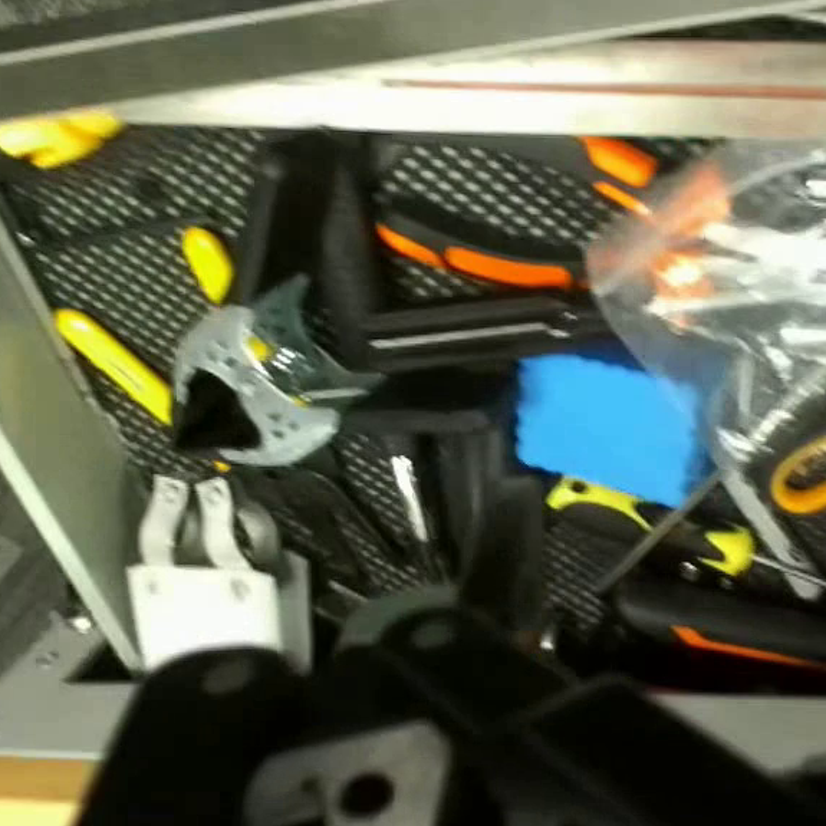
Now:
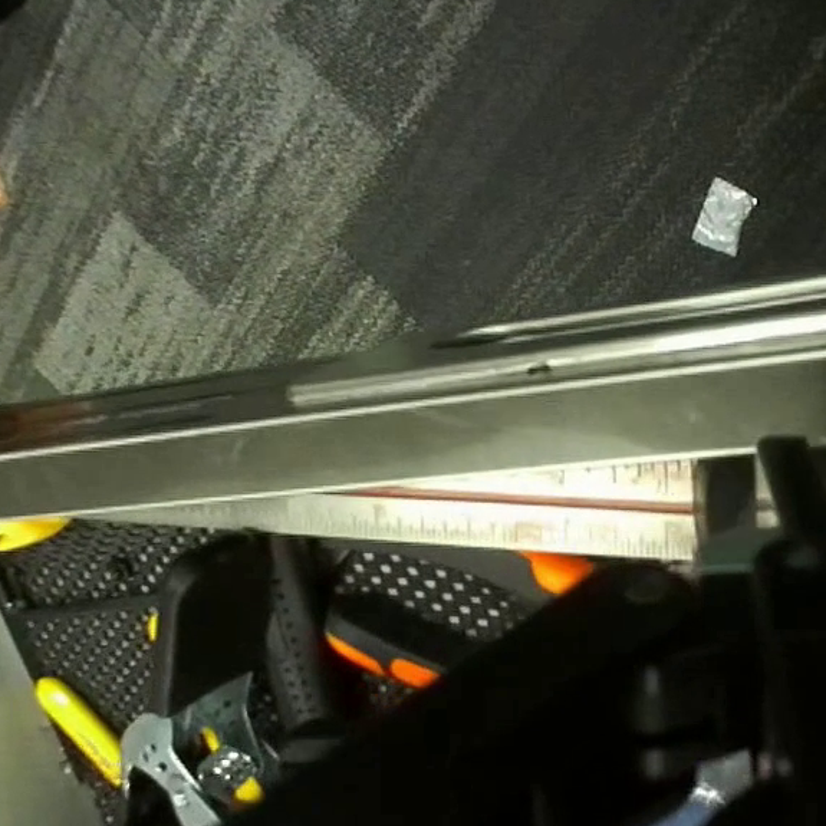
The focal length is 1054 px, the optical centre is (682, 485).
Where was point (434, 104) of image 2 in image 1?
out of view
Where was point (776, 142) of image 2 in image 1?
out of view
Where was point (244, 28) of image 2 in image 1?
out of view
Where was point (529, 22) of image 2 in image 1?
out of view
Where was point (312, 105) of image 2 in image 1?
out of view
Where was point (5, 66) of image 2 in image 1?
out of view
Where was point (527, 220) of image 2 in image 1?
out of view
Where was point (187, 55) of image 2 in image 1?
out of view
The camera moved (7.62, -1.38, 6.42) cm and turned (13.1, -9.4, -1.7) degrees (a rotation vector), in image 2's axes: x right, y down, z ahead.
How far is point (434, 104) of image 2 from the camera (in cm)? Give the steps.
Match in image 1: out of view, so can't triangulate
Estimated depth ≈ 118.8 cm
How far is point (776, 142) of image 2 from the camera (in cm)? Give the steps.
Match in image 1: out of view, so can't triangulate
Estimated depth ≈ 107.8 cm
